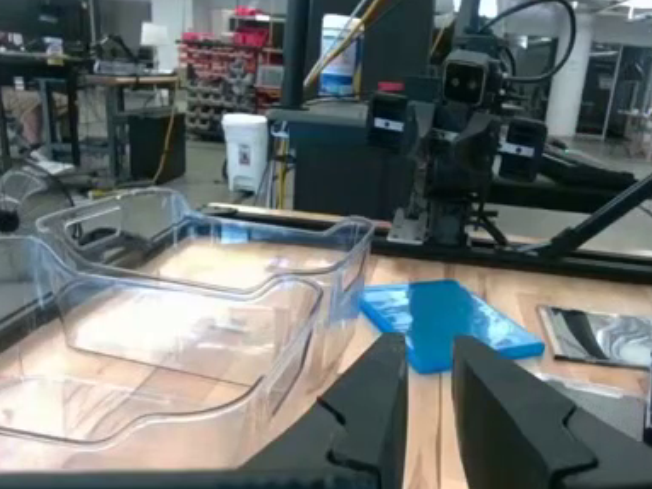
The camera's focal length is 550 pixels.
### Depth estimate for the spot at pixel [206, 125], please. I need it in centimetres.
Somewhere near 441.2 cm.

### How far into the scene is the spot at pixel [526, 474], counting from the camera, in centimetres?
Its depth is about 6.5 cm.

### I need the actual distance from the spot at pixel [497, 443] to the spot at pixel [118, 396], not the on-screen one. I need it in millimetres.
They're about 345 mm apart.

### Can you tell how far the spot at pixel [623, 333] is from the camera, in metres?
0.495 m from the camera.

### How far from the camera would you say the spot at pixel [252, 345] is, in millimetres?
The depth is 426 mm.

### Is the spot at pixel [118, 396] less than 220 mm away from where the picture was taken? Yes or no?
No.

